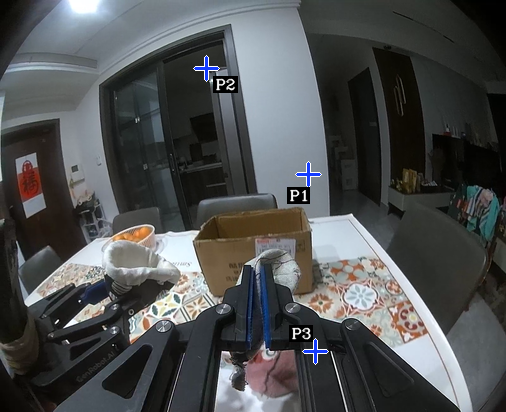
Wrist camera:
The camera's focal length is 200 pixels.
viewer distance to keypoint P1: 148 centimeters
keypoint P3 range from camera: 5 centimeters
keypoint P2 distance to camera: 217 centimeters
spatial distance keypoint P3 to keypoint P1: 153 centimeters
